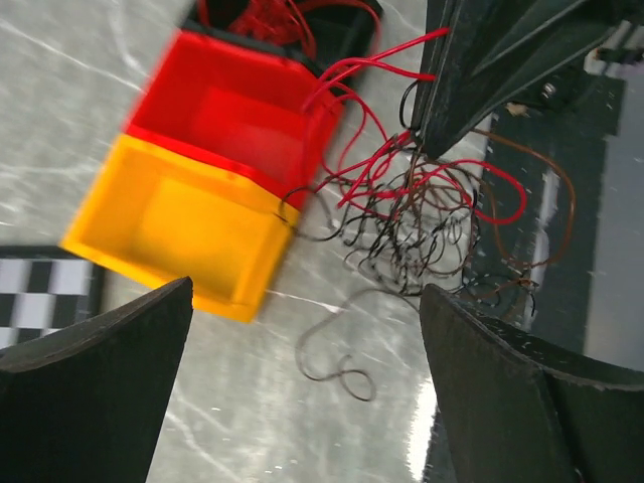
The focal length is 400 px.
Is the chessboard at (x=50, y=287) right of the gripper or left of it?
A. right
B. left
B
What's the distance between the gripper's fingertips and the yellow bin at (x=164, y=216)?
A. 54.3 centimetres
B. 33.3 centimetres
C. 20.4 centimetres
B
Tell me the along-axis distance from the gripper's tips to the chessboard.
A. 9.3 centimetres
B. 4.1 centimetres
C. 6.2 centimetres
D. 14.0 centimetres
D
